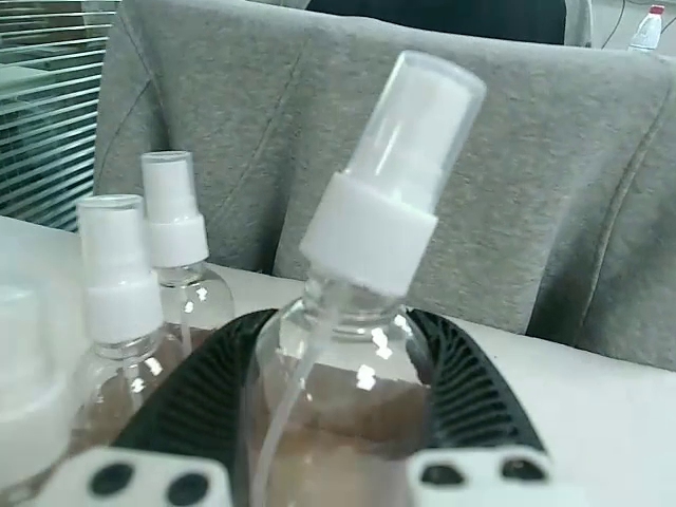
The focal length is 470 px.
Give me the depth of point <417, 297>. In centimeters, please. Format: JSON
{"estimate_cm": 33.8}

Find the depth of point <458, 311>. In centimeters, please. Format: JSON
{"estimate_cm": 33.5}

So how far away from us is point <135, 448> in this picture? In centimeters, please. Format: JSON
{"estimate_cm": 7.9}

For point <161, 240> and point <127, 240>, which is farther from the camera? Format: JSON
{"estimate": "point <161, 240>"}

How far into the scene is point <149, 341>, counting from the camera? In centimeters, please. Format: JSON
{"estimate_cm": 15.6}

